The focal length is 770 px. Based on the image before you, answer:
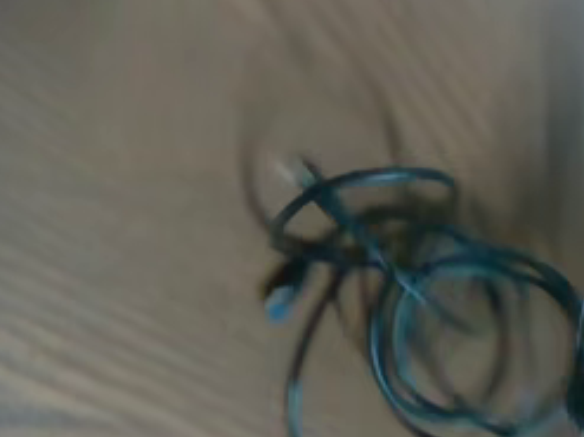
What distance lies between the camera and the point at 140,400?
329 millimetres

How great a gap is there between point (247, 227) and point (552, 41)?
28.0cm

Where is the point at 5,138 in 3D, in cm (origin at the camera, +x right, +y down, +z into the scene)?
(-9.8, -2.7, 28.1)

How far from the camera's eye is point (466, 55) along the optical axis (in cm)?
45.1

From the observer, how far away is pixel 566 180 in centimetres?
54.9

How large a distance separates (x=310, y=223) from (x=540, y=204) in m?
0.222

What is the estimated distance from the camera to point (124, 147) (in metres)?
0.312

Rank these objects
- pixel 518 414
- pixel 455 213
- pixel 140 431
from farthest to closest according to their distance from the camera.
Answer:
1. pixel 518 414
2. pixel 455 213
3. pixel 140 431

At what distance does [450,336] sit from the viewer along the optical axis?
47.5 cm

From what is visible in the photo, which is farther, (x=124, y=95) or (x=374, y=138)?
(x=374, y=138)

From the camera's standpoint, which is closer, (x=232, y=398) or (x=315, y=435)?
(x=232, y=398)

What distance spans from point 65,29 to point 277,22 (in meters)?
0.100

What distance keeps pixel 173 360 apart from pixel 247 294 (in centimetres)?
4.6

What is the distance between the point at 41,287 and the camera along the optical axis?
0.295 metres

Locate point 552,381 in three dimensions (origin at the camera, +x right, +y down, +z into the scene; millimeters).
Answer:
(203, 127, 575)

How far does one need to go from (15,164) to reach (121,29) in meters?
0.065

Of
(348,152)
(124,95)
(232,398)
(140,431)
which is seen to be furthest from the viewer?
(348,152)

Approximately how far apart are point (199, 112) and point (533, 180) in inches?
10.89

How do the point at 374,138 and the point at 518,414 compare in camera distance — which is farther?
the point at 518,414

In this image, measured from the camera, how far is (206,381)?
1.151 ft

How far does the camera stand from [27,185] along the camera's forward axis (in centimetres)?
28.8

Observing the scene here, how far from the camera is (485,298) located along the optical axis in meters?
0.497

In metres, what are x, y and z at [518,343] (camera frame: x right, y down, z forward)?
(0.163, 0.090, 0.533)
